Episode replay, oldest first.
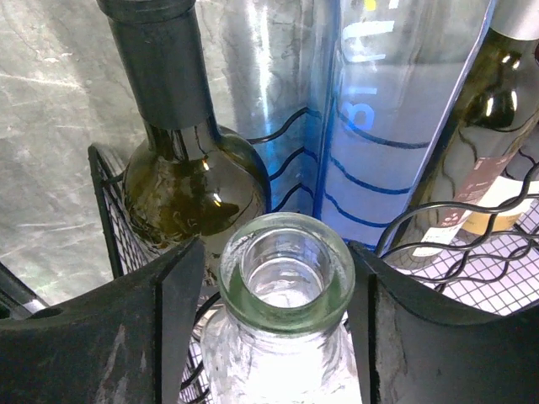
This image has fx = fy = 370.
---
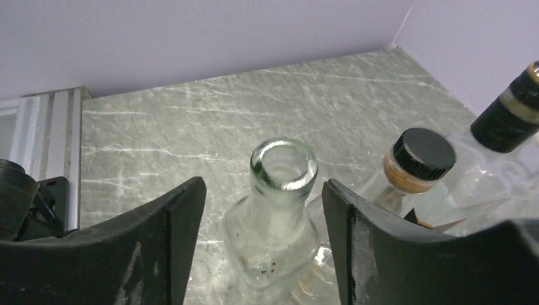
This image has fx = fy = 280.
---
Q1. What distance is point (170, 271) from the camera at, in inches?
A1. roughly 4.2 inches

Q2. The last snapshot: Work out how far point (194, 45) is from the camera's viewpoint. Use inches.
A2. roughly 19.9 inches

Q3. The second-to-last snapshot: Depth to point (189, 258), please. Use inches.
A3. roughly 5.0 inches

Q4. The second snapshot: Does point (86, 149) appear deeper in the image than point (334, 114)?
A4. no

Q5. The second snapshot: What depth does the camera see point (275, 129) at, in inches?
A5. roughly 18.8 inches

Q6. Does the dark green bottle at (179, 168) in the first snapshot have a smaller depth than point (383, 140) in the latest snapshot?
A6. yes

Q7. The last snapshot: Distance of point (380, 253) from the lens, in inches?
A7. roughly 3.0 inches

